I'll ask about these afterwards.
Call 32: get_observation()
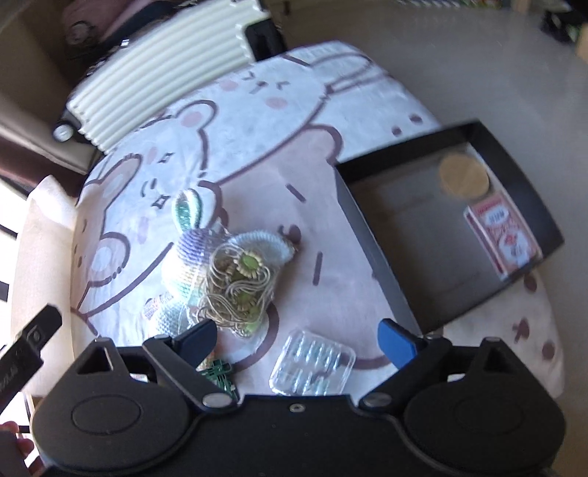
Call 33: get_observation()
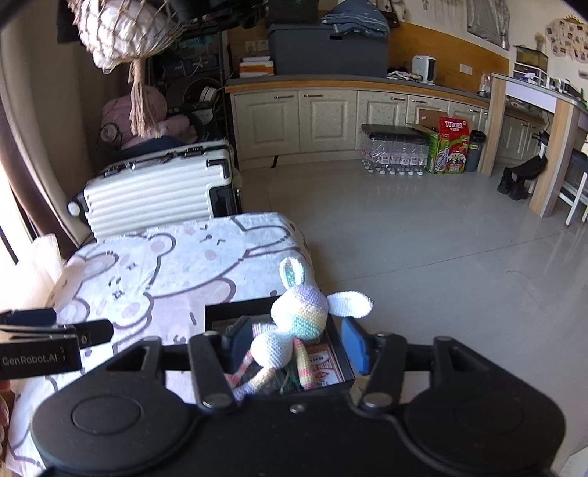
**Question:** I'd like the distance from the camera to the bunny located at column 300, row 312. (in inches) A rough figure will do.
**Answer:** The bunny located at column 300, row 312 has a depth from the camera of 15 inches.

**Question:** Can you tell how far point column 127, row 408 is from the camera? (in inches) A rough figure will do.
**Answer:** Looking through the camera, point column 127, row 408 is about 2 inches away.

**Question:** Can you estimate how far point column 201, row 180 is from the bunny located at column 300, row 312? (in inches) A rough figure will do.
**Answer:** Going straight from the bunny located at column 300, row 312 to point column 201, row 180 covers 19 inches.

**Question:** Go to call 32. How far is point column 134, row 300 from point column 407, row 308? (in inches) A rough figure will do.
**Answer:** Going straight from point column 134, row 300 to point column 407, row 308 covers 14 inches.

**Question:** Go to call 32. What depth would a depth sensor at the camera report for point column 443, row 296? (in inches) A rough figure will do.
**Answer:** Point column 443, row 296 appears at a camera distance of 10 inches.

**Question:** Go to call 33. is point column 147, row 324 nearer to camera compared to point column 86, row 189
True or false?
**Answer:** True

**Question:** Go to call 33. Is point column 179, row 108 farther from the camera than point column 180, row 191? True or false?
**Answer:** True

